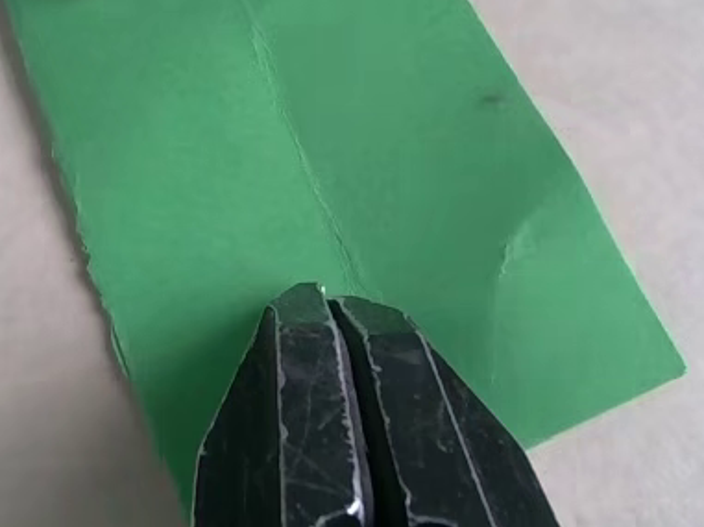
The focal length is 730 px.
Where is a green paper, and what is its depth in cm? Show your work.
Pixel: (283, 106)
Opposite edges: (76, 218), (503, 62)
Apparent size = √((503 - 76)² + (218 - 62)²) = 455 px
Actual size ≈ 7.9 cm
Distance = focal length × actual size / apparent size = 730 × 7.9 / 455 = 12.7 cm
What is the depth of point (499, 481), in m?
0.063
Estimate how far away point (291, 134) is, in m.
0.123
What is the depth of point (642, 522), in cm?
9.4
